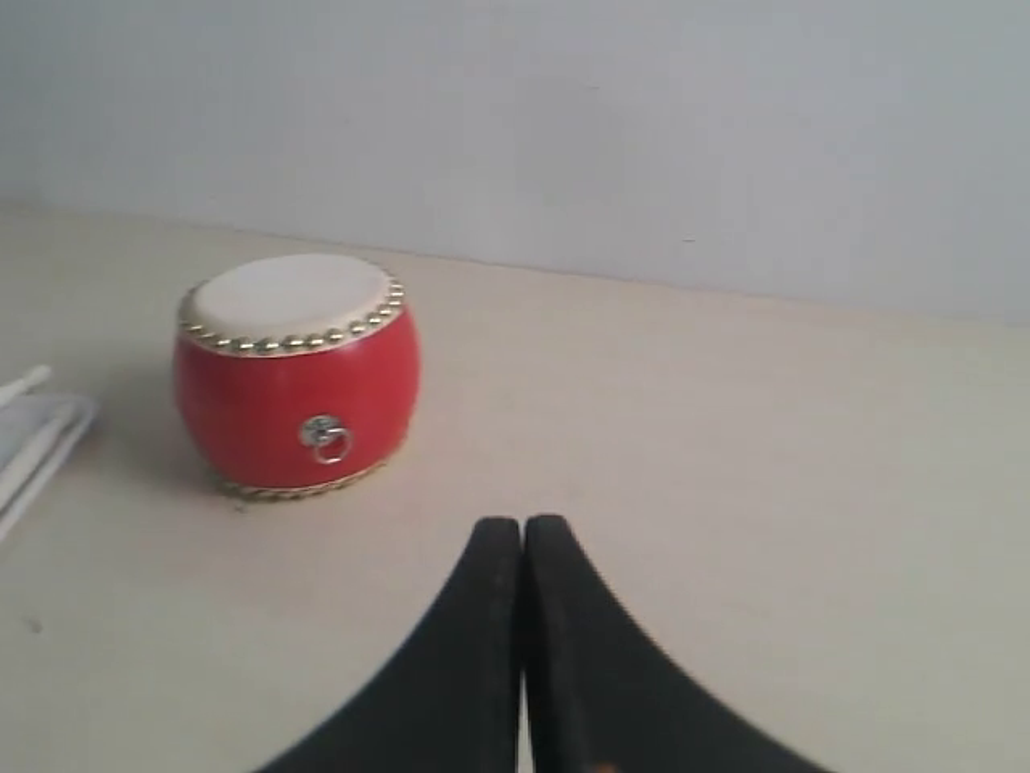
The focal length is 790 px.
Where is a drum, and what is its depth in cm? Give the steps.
Pixel: (295, 345)
Edge pixels: (174, 376), (417, 376)
Size in pixels = 417 - 174 = 243 px
Physical size ≈ 12.7 cm
Distance from the camera = focal length × physical size / size in pixels = 790 × 12.7 / 243 = 41.3 cm
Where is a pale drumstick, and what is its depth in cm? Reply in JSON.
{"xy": [41, 374], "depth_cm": 54.6}
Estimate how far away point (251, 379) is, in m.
0.394
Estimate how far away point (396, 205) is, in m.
0.750
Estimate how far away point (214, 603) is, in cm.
38.2
